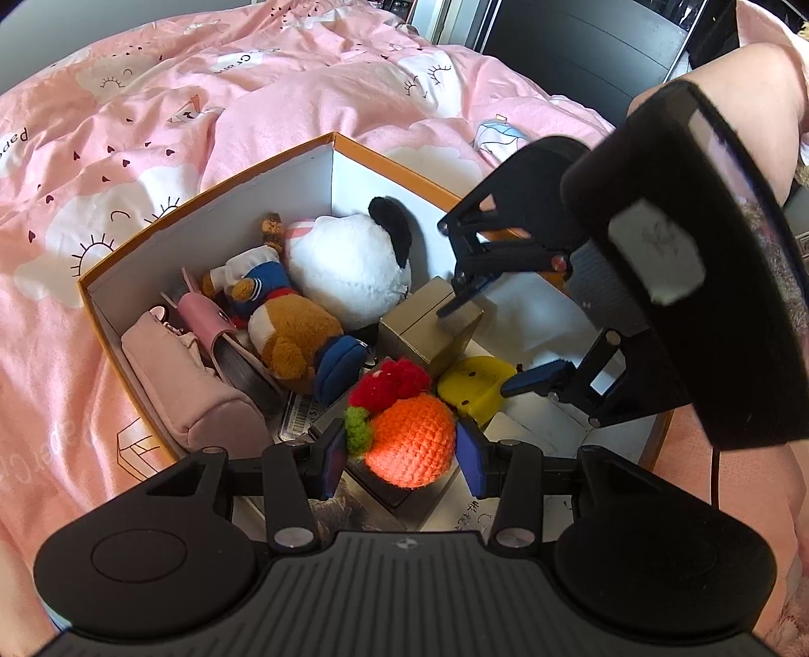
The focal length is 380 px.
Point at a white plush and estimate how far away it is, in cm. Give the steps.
Pixel: (349, 267)
Endpoints: (339, 217), (374, 324)
Size in the image = sqrt((374 - 339)**2 + (324 - 217)**2) = 113 px
Actual size ~ 7.8 cm
Depth = focal length * actual size / size in the image = 380 * 7.8 / 113 = 26.2 cm
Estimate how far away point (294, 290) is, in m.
0.24
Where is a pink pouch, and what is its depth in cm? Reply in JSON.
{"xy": [186, 383], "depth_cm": 15.9}
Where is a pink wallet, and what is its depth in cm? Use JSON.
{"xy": [201, 313], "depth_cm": 19.9}
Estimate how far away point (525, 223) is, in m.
0.14
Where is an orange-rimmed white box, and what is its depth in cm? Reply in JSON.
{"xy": [212, 201], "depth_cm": 21.0}
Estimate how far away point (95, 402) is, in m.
0.20
